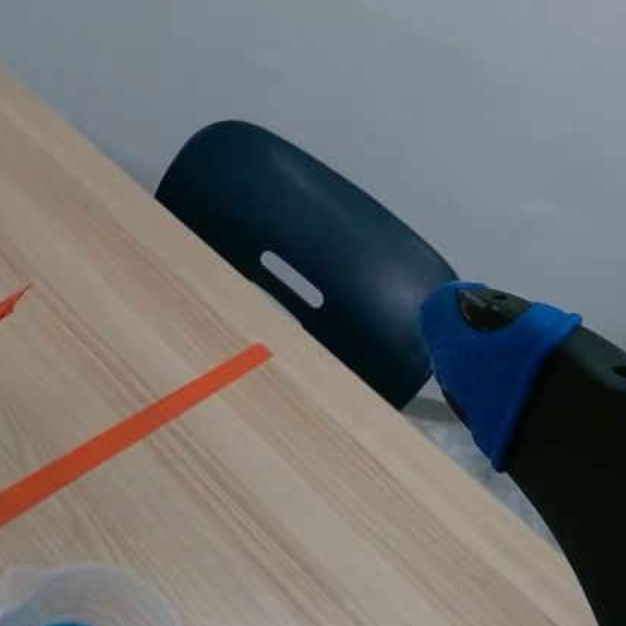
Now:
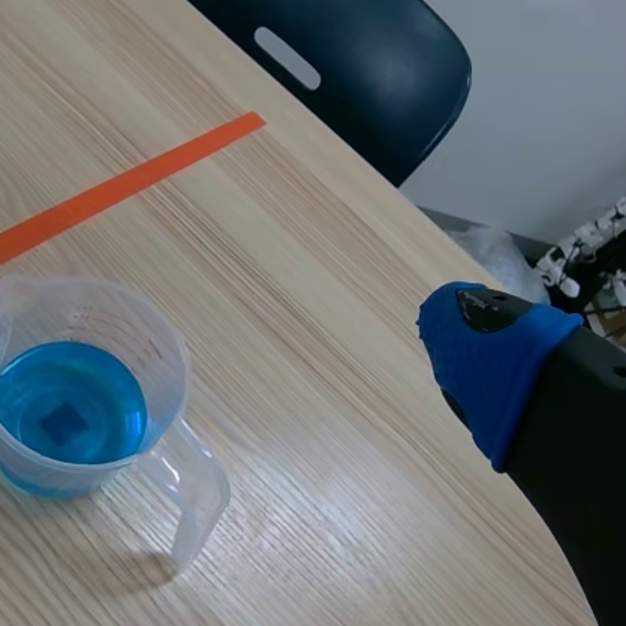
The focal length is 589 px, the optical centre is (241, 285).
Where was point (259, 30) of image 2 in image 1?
[265, 254]
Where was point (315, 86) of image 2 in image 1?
[318, 304]
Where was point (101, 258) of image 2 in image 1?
[106, 511]
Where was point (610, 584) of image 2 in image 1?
on the gripper
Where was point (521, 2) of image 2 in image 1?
[507, 212]
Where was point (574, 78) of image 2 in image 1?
[567, 276]
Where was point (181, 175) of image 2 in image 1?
[190, 415]
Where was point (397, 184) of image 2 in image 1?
[400, 408]
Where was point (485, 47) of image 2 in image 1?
[479, 250]
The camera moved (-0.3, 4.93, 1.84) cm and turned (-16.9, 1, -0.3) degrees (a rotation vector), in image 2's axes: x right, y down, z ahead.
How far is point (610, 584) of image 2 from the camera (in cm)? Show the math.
In image 1: it moves with the camera, so can't triangulate
Depth by eye ~ 7.6 cm
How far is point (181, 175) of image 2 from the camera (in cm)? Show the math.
In image 1: (190, 415)
Lens distortion: small
With the camera's turn undone = (190, 415) rotated by (16.9, -1, 0.3) degrees = (180, 239)
Disparity in y = 239 - 175 = 64 px
Pixels from centre = 239 - 285 = -46 px
Depth = (focal length * move down - pixels from centre * move ahead) / disparity = (589 * 4.93 - (-46) * 1.84) / 64 = (2903.77 - (-84.64)) / 64 = 2988.41 / 64 = 46.7 cm
